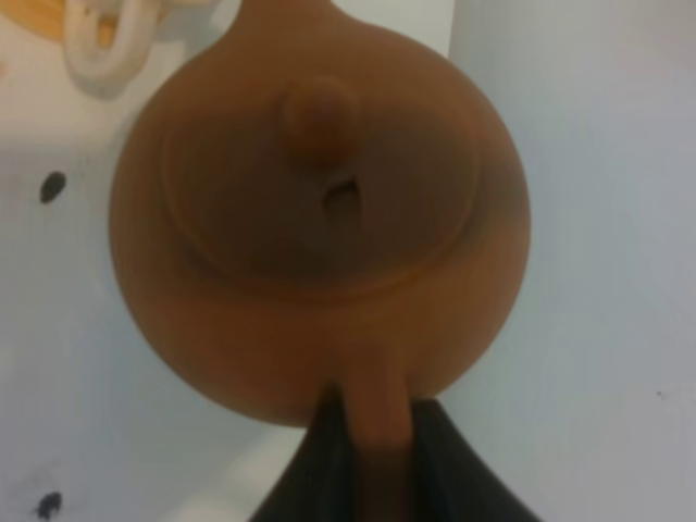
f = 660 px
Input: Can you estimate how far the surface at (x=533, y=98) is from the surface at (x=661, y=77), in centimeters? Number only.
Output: 5.9
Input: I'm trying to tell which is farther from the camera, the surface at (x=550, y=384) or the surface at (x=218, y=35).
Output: surface at (x=550, y=384)
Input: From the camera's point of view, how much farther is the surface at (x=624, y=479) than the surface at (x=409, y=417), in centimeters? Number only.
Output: 22.0
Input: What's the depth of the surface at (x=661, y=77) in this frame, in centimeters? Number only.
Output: 31.0
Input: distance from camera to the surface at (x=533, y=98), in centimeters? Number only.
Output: 34.0
